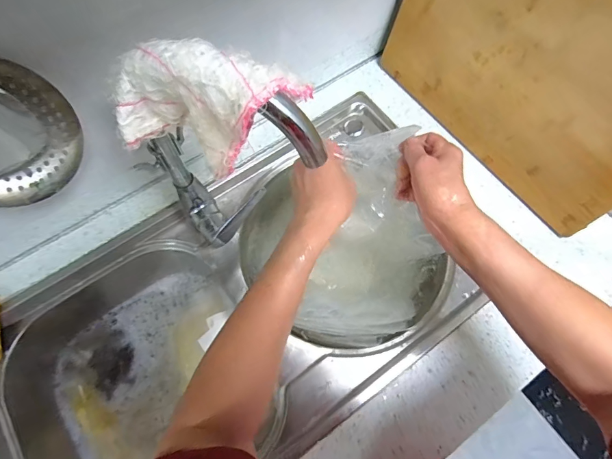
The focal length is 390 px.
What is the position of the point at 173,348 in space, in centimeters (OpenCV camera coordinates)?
(-22.7, 20.4, 66.3)

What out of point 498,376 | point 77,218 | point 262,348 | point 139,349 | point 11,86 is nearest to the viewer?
point 262,348

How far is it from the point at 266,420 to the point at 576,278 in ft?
1.62

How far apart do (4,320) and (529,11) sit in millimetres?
800

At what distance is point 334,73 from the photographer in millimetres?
669

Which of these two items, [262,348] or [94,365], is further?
[94,365]

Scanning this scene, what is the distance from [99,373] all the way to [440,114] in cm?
71.1

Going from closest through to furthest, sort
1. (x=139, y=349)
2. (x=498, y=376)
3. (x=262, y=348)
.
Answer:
(x=262, y=348), (x=498, y=376), (x=139, y=349)

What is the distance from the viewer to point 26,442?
1.646 feet

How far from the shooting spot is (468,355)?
52.9 centimetres

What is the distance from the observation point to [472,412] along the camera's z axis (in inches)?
19.59

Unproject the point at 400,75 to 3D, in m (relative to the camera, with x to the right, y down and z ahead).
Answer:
(0.166, -0.272, 0.680)

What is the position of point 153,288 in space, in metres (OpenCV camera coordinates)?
(-0.277, 0.106, 0.701)

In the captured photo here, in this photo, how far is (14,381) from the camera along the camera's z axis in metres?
0.53

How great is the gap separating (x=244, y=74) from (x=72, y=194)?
433 millimetres

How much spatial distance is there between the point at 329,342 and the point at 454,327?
0.588ft

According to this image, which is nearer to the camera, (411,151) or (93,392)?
(411,151)

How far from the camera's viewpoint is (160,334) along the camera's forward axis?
2.196 feet

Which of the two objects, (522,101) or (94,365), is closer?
(522,101)

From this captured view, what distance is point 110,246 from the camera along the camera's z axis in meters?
0.59

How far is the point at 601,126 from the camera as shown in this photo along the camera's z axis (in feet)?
1.57

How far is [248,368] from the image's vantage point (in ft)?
1.06

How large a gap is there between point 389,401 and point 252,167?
409 mm
